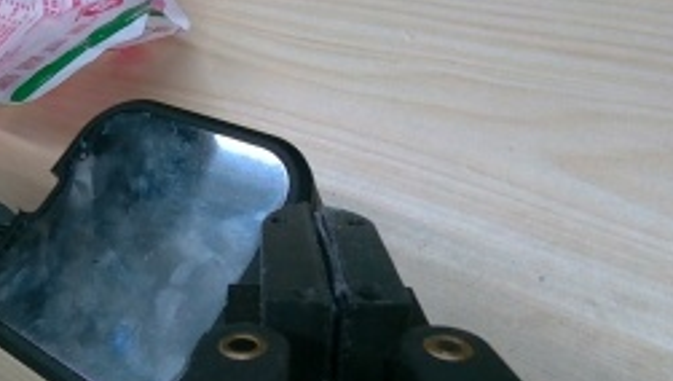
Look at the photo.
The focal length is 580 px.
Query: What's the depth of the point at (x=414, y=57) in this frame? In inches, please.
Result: 10.3
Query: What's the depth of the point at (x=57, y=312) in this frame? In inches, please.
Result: 4.5
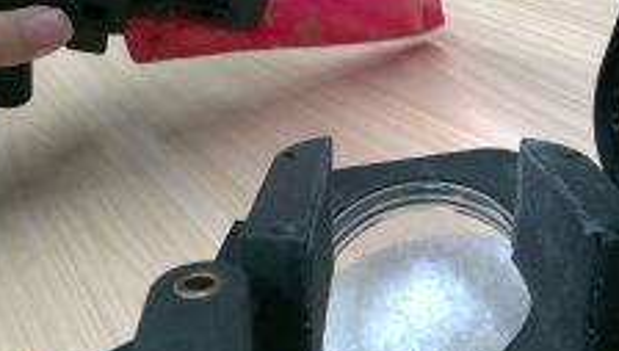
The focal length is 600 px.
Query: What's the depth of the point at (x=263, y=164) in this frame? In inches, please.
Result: 12.0
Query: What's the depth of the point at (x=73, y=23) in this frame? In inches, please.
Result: 9.9
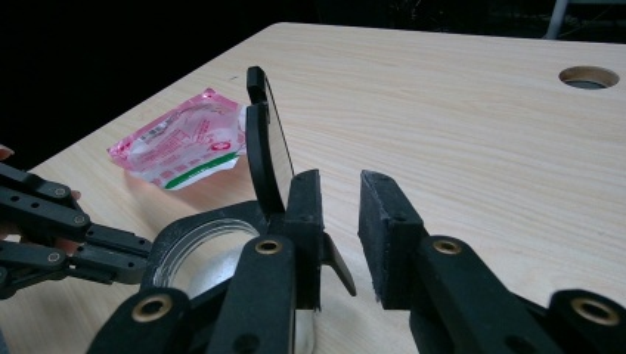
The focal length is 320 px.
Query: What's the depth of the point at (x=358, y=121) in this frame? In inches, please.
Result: 14.3
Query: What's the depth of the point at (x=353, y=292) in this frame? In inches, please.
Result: 7.6
